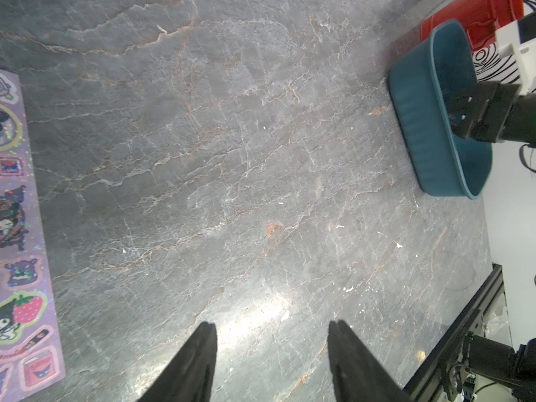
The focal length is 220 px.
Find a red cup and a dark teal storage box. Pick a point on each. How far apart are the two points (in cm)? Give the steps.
Red cup: at (482, 15), depth ≈ 35.1 cm
Dark teal storage box: at (449, 59), depth ≈ 37.7 cm
Gap across the image ≈ 5.7 cm
Depth gap = 37.7 - 35.1 = 2.6 cm
Distance = √(gap across the image² + depth gap²) = √(5.7² + 2.6²) = 6.3 cm
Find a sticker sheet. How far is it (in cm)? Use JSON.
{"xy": [6, 348], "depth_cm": 12.2}
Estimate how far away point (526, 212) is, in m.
0.55
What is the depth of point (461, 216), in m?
0.48
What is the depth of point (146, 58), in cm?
16.8
